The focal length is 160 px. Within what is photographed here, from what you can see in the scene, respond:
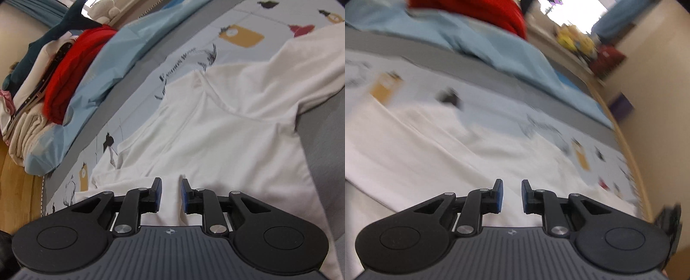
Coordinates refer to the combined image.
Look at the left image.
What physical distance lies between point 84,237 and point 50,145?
3.156 ft

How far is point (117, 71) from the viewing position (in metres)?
0.575

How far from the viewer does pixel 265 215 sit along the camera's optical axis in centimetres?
6.0

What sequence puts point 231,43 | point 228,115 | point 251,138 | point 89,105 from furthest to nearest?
point 89,105, point 231,43, point 228,115, point 251,138

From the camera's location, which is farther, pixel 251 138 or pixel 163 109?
pixel 163 109

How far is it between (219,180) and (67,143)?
81.6cm

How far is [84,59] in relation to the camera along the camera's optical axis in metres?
0.560

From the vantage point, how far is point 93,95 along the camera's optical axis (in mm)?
612

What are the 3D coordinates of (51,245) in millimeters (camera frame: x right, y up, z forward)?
(-44, -37, 38)

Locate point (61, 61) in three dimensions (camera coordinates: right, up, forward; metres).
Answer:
(-0.548, 0.418, 0.591)

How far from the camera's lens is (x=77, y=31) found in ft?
2.006

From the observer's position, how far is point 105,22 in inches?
33.09

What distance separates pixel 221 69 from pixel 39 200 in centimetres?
142.3

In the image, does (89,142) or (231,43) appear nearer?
(231,43)

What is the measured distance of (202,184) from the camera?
0.224 meters

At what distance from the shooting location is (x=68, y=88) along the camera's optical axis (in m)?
0.622

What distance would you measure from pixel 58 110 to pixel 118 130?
521 mm
